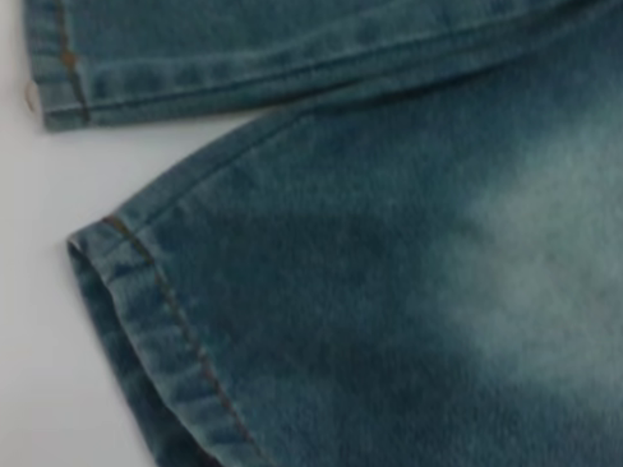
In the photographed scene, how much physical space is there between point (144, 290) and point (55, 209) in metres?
0.05

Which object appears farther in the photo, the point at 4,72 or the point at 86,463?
the point at 4,72

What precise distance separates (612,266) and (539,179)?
3.7 centimetres

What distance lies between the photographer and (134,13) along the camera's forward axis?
0.30 meters

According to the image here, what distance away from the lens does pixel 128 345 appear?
0.25m

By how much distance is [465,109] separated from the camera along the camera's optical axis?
0.935ft

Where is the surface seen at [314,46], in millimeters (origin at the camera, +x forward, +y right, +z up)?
(278, 1, 67)

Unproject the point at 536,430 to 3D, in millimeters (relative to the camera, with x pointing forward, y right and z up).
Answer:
(240, 67, -59)

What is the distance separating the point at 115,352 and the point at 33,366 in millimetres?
26

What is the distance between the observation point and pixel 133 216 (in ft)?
0.86

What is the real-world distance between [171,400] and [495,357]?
0.336ft

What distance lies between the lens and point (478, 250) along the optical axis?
0.864ft

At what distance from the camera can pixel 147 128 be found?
283 mm

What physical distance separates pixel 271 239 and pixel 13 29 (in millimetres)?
136

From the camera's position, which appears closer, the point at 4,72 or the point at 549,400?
the point at 549,400

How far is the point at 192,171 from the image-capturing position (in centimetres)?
26.9

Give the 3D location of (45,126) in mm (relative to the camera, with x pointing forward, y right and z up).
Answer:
(282, -98, 39)

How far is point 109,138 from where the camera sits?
0.28m

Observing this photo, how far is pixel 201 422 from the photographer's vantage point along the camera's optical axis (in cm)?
24.0

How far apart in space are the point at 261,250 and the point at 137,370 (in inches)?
2.21
